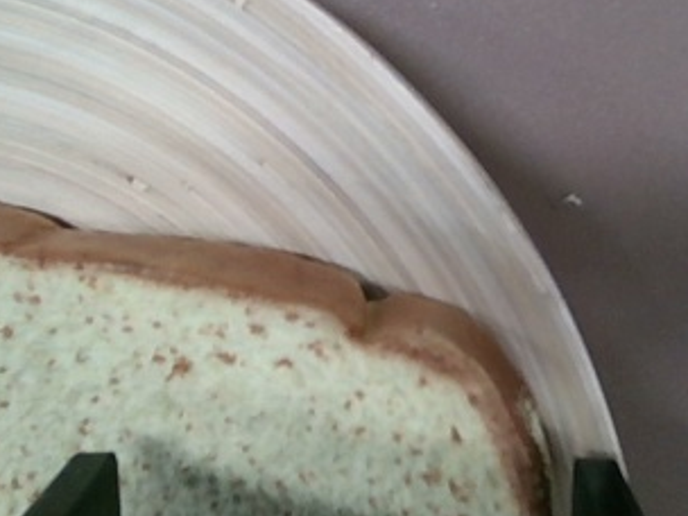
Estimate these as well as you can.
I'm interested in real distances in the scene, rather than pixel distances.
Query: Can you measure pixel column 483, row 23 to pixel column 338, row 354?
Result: 0.077 m
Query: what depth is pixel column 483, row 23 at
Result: 0.178 m
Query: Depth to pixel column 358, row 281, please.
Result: 0.165 m
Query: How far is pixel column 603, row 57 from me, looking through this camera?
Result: 0.176 m
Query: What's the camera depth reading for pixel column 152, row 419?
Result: 0.166 m
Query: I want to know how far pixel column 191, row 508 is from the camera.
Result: 0.169 m
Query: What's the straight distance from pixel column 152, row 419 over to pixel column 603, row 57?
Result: 0.113 m
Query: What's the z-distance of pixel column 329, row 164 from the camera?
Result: 0.156 m
